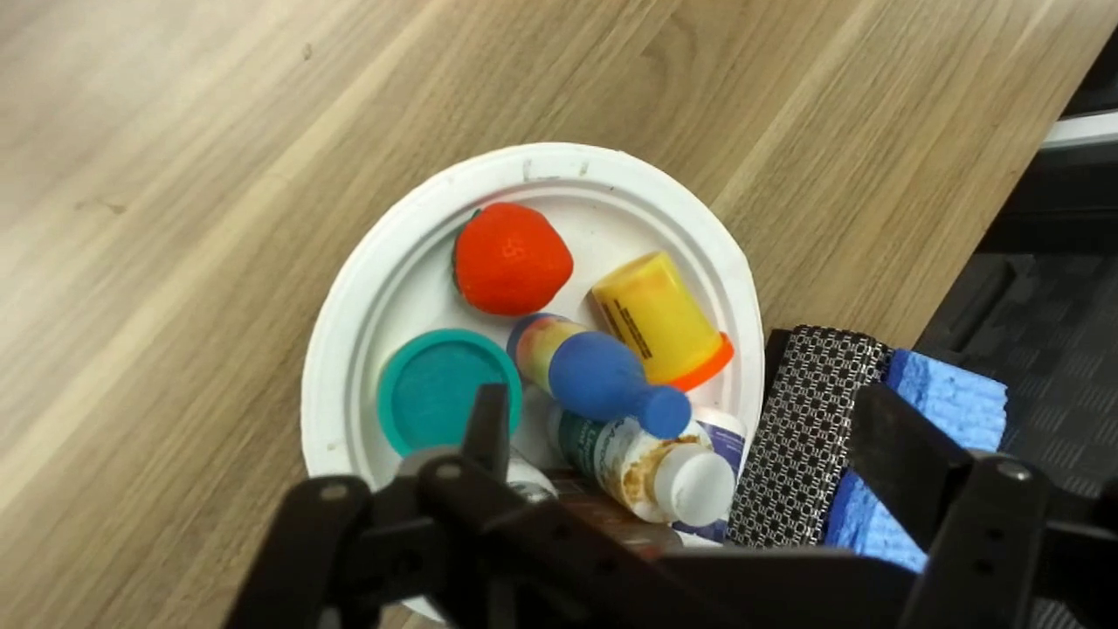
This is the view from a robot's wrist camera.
Dragging the mouse pointer from the strawberry at (511, 260) to the orange lid in this image, which way would it move, right or left?
Right
Would pulling the orange lid toward the strawberry at (511, 260) mean dragging it to the left in the image?
Yes
